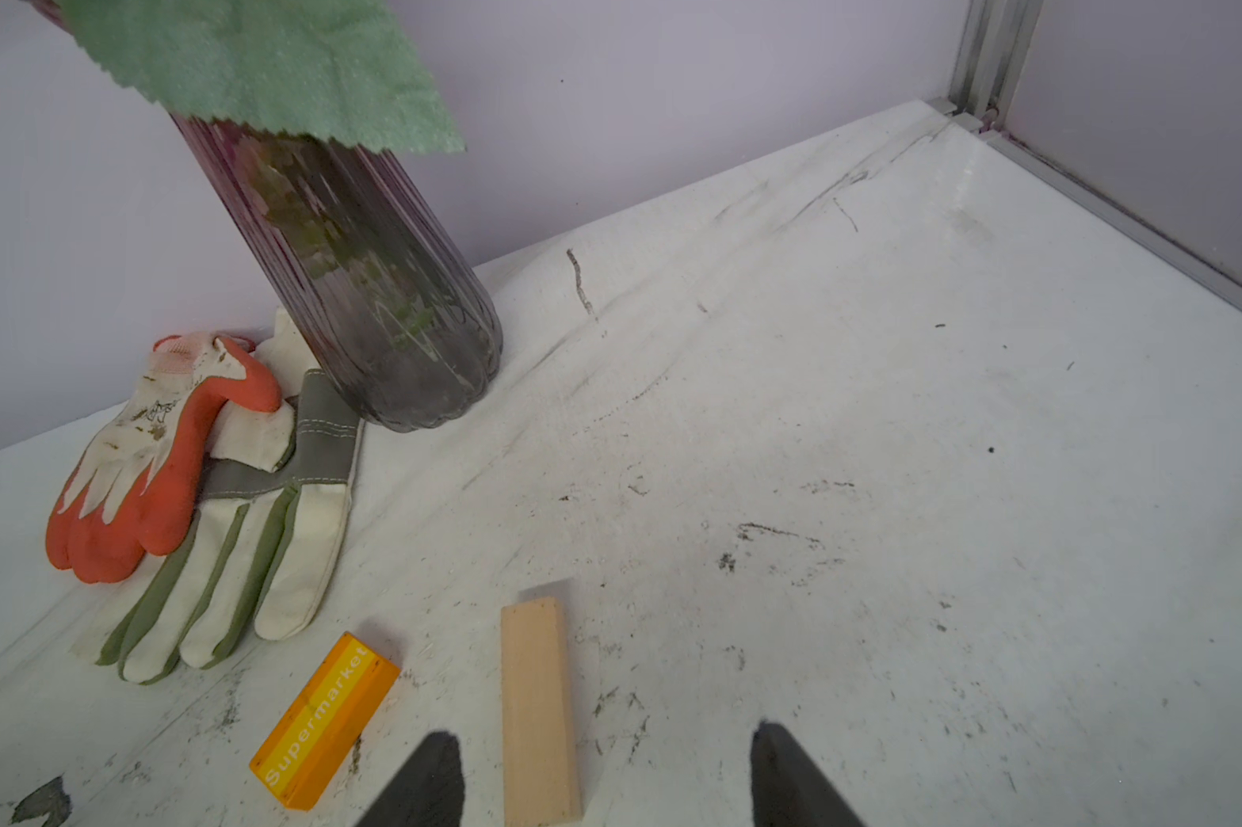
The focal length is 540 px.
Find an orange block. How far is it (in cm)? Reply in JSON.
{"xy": [299, 758], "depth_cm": 21.3}
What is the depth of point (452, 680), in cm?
23.1
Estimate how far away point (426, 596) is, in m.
0.257
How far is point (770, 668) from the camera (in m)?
0.205
